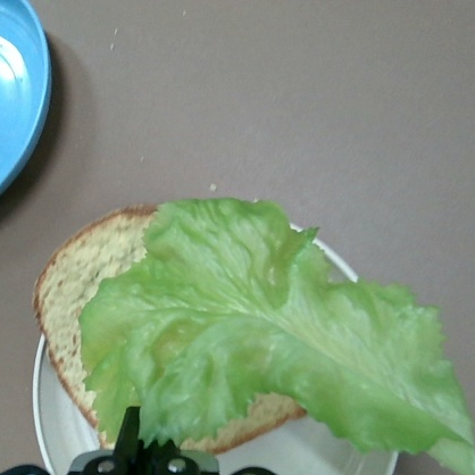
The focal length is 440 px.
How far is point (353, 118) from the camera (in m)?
0.260
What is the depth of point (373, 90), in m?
0.260
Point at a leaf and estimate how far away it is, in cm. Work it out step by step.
Position in the image: (272, 330)
Edge pixels: (83, 309), (442, 351)
Apparent size = √((442 − 83)² + (351 − 309)²) = 361 px
True size ≈ 12.8 cm
Depth = focal length × true size / apparent size = 440 × 12.8 / 361 = 15.6 cm
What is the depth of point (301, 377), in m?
0.142
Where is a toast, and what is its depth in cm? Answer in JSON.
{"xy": [73, 294], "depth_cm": 24.4}
